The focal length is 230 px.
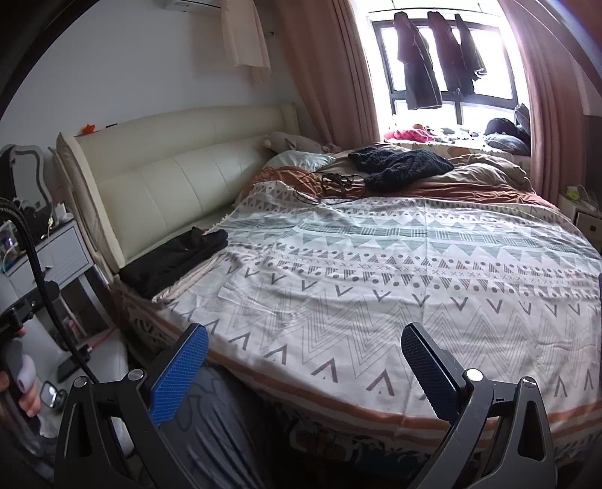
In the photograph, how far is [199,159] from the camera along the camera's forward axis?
3.509ft

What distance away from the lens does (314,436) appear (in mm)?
365

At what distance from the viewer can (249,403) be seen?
12.61 inches

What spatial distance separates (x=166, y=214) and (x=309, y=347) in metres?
0.931

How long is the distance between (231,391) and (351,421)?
188 mm

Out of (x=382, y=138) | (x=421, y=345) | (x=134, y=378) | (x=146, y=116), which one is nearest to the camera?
(x=134, y=378)

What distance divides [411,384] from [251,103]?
196.9 cm

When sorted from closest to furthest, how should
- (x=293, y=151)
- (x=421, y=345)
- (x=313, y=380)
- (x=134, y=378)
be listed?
(x=134, y=378)
(x=421, y=345)
(x=313, y=380)
(x=293, y=151)

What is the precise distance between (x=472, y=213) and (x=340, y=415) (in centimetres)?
82.9

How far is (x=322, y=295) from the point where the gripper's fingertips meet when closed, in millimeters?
332

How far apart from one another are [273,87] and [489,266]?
213.0 cm

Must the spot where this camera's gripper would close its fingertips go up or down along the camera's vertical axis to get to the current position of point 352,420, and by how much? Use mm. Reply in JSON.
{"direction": "down", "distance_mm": 171}

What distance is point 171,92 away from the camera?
3.084 ft

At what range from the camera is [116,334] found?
44.6 cm

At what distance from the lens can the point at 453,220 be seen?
0.682m

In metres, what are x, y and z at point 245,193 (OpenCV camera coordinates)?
(-0.319, -0.356, 1.196)

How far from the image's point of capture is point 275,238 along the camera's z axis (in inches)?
30.42

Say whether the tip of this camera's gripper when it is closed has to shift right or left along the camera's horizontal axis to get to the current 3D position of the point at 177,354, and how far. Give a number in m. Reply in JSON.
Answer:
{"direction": "left", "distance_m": 0.055}

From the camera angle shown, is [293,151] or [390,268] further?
[293,151]

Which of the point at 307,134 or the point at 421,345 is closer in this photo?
the point at 421,345

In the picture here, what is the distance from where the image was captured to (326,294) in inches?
17.94

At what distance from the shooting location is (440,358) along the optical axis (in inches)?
2.96

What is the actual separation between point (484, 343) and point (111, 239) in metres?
1.141

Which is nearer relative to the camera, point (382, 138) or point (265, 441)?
point (265, 441)

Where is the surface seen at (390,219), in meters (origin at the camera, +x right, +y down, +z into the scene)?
(0.302, -0.139, 0.770)

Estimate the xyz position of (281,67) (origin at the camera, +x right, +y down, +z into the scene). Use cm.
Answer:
(-19.7, -169.2, 151.6)

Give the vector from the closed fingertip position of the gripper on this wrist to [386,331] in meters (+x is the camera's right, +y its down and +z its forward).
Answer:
(0.131, 0.080, 0.215)
